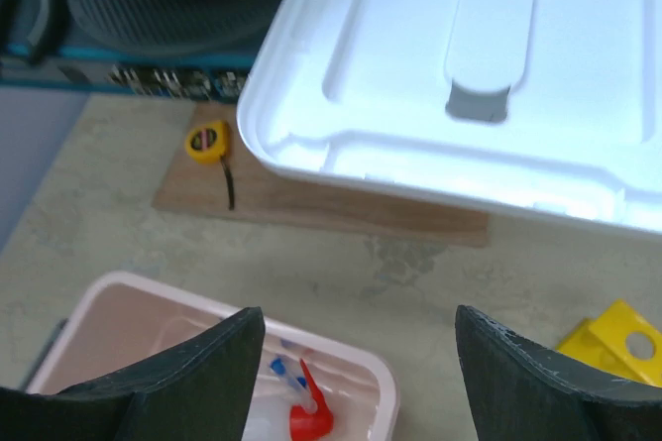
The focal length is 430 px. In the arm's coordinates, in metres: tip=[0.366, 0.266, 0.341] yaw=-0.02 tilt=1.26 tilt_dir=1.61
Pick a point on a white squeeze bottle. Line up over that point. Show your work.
White squeeze bottle: at (281, 420)
Going straight down, the gripper lands at: (425, 406)
Offset right in the picture ≈ -0.131 m
Offset up in the picture ≈ -0.013 m
Picture right, in the arm's axes = (cos(yaw), sin(yaw)) = (cos(-0.02), sin(-0.02)) = (1.000, -0.020)
Picture up, in the arm's axes = (-sin(yaw), cos(yaw)) = (0.020, 1.000)
Move = offset right · picture right + offset up · picture up = -0.131 · (1.000, -0.020) + (-0.013) · (0.020, 1.000) = (-0.131, -0.010) m
Goal = tip + move = (0.366, 0.266) + (-0.131, -0.010) = (0.235, 0.256) m
Distance to move = √((-0.131)² + (-0.010)²) = 0.131 m
Lined up already (within 0.02 m)? 0.131 ≥ 0.02, so no
